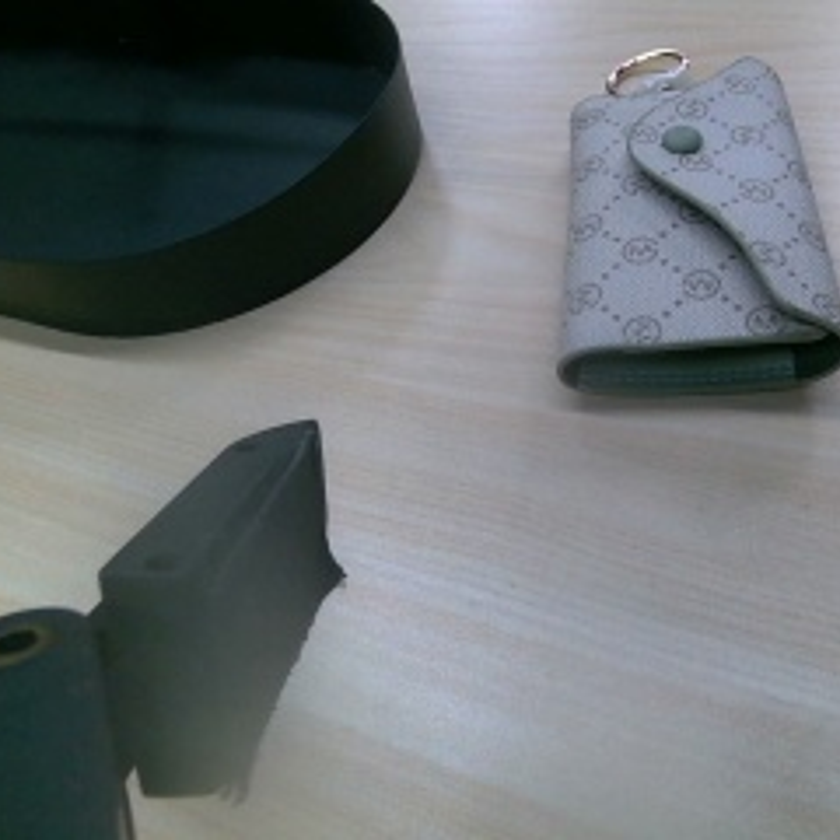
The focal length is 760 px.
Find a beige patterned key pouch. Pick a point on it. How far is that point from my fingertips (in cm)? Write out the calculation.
Where the fingertips would meet: at (584, 463), depth ≈ 11.2 cm
Beige patterned key pouch: at (701, 292), depth ≈ 17.4 cm
Forward = object depth − fingertip depth = 17.4 − 11.2 = 6.2 cm
Right of the fingertips ≈ 3.2 cm
Down from the fingertips ≈ -3.6 cm
Total distance = √(forward² + right² + down²) = √(6.2² + 3.2² + (-3.6)²) = 7.9 cm
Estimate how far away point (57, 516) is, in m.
0.186
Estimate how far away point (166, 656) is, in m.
0.068
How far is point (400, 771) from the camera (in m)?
0.141
